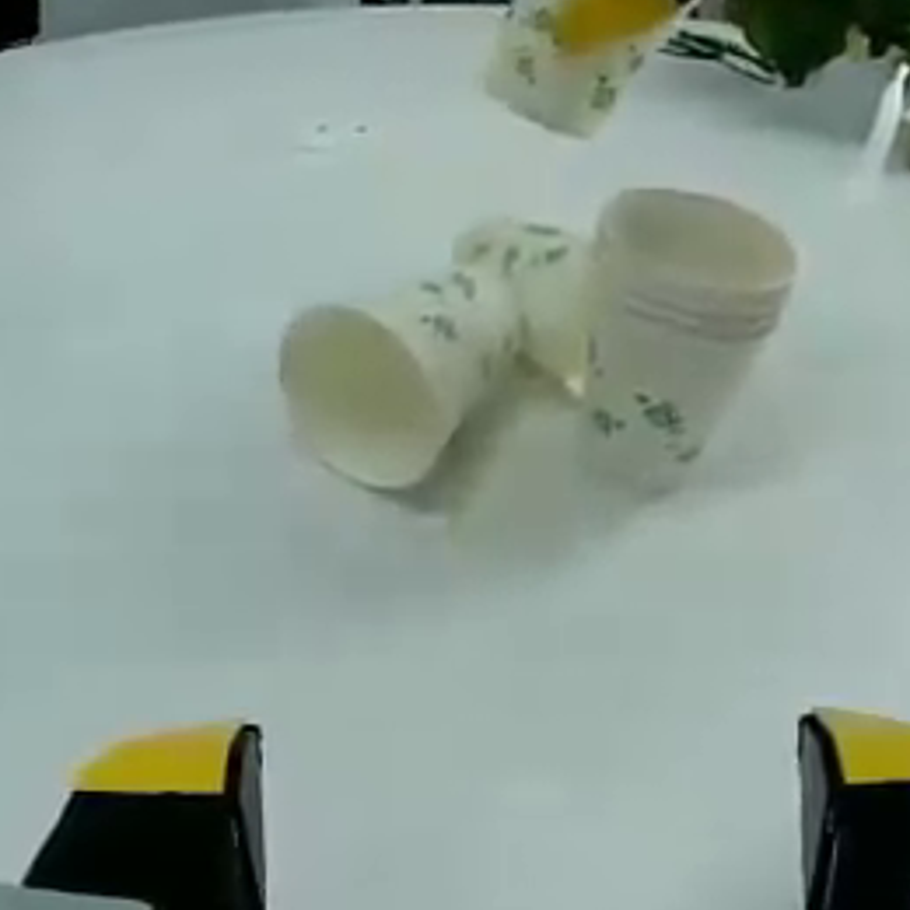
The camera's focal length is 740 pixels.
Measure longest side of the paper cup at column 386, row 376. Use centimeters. Physically, the paper cup at column 386, row 376 is about 9.2 cm in length.
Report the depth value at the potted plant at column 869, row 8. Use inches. The potted plant at column 869, row 8 lies at roughly 26.5 in from the camera.
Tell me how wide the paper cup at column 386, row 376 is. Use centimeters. The physical width of the paper cup at column 386, row 376 comes out to 6.3 cm.
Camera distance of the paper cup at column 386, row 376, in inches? Seen from the camera, the paper cup at column 386, row 376 lies at a depth of 10.2 in.
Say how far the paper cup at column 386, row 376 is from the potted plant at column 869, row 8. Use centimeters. The paper cup at column 386, row 376 and the potted plant at column 869, row 8 are 71.6 cm apart.
